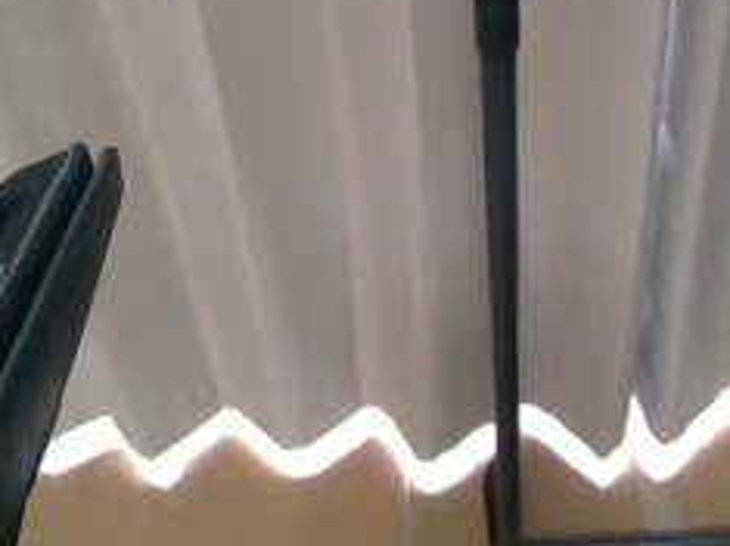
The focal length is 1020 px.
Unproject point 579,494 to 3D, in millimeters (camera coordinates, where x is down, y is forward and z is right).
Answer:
(275, 1260, 268)

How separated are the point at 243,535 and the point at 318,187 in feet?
1.629

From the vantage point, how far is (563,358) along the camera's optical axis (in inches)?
47.02

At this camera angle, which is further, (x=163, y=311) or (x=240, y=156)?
(x=163, y=311)

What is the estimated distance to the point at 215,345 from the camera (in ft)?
4.137

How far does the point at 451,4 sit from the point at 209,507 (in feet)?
2.480

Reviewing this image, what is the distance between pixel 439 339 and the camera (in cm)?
117.0

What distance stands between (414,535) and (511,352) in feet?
1.679

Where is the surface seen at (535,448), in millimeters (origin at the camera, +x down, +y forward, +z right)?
(225, 1309, 222)

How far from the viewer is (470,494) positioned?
1285 millimetres

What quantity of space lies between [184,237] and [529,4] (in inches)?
17.99

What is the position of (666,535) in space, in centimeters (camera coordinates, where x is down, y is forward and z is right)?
(31.3, 120.7, 36.1)

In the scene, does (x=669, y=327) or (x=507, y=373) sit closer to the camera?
(x=507, y=373)

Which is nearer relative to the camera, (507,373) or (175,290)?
(507,373)

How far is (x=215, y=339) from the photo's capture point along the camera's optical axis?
1.255 m

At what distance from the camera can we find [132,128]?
3.289 ft

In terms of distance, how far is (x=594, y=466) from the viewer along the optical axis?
1280 millimetres

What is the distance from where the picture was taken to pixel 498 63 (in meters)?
0.612

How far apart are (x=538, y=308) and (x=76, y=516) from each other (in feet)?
2.173

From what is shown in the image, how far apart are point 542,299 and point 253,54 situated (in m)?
0.440

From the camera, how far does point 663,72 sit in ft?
2.864
